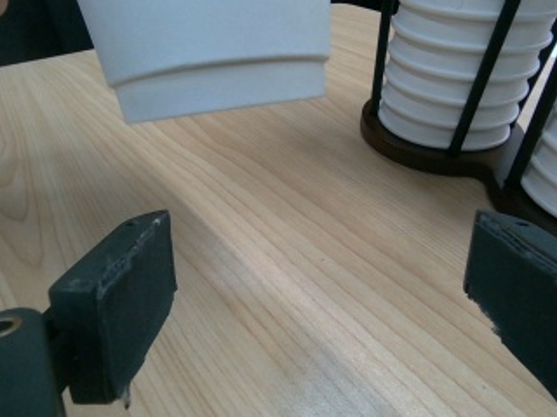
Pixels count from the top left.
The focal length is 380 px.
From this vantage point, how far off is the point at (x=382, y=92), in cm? about 24.5 cm
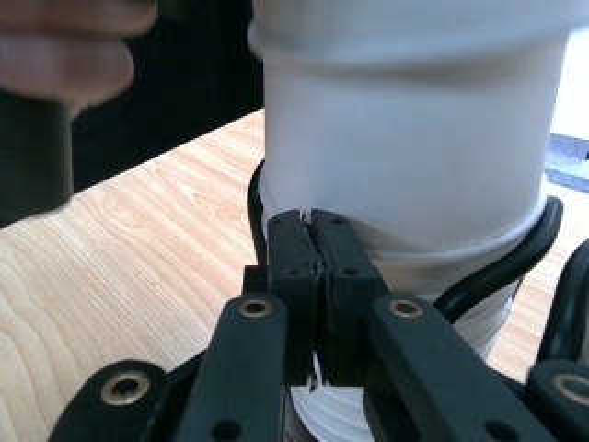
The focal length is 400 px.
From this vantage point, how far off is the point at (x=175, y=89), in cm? about 116.4 cm
